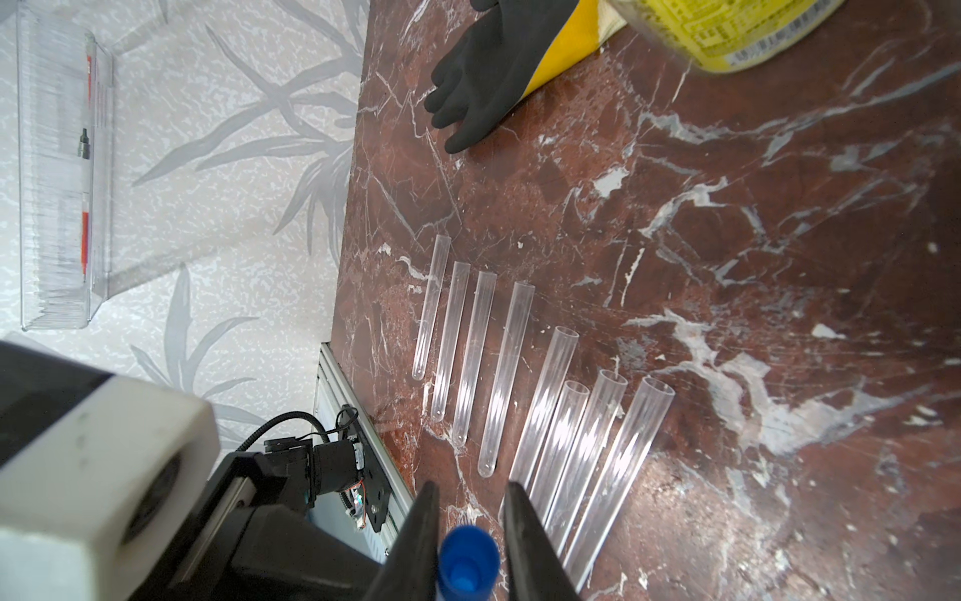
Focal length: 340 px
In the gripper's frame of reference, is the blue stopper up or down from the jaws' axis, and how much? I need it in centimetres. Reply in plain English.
The blue stopper is 0.2 centimeters down.
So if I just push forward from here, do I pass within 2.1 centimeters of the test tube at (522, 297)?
No.
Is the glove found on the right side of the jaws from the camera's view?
Yes.
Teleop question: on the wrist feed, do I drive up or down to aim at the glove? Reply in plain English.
Up in the wrist-cam view.
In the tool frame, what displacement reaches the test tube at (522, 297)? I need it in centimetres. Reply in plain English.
Move the gripper 3.8 centimeters right, 2.2 centimeters down and 16.5 centimeters forward.
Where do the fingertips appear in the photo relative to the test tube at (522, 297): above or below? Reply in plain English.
In the photo, the fingertips are below the test tube at (522, 297).
